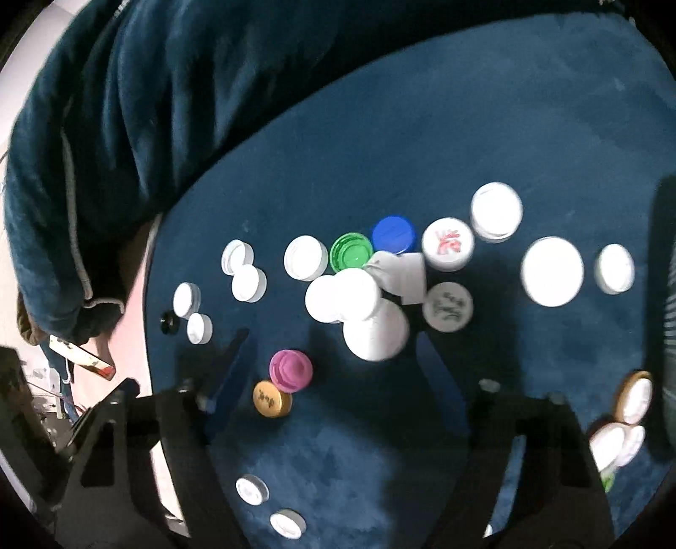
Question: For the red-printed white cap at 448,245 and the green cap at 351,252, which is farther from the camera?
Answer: green cap

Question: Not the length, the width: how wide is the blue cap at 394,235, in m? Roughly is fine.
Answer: 0.03

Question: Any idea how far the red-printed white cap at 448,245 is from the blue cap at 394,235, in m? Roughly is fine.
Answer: 0.03

